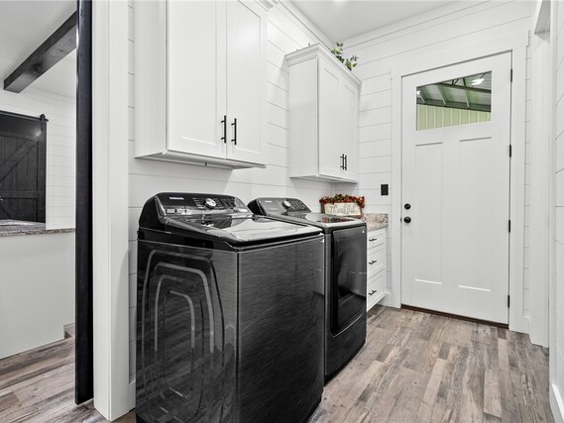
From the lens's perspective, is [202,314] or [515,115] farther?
[515,115]

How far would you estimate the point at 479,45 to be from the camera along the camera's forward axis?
2.76 meters

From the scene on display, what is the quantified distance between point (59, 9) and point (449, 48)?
129 inches

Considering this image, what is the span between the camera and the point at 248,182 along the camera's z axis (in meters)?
2.35

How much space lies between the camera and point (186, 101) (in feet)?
5.08

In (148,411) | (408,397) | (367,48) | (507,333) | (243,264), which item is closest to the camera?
(243,264)

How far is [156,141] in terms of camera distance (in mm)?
1504

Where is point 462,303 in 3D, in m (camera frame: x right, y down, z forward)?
(1.68, 0.86, 2.86)

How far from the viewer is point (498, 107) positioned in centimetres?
269

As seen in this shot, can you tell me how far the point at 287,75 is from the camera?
280cm

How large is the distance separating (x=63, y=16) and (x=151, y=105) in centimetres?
151

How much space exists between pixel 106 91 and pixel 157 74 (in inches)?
10.2

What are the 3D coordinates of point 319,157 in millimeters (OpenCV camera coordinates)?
(324, -470, 2654)

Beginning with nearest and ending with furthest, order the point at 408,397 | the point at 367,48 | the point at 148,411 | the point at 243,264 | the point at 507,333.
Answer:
the point at 243,264, the point at 148,411, the point at 408,397, the point at 507,333, the point at 367,48

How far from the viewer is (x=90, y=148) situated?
1589 millimetres

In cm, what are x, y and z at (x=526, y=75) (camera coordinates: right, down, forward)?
(205, -114, 256)

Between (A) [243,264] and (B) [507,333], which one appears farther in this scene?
(B) [507,333]

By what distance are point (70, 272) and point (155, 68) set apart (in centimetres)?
185

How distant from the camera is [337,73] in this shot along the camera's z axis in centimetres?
290

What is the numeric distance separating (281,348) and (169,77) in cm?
131

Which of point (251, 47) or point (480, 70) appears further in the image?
point (480, 70)

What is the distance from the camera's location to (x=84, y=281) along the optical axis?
158cm

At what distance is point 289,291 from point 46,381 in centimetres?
163
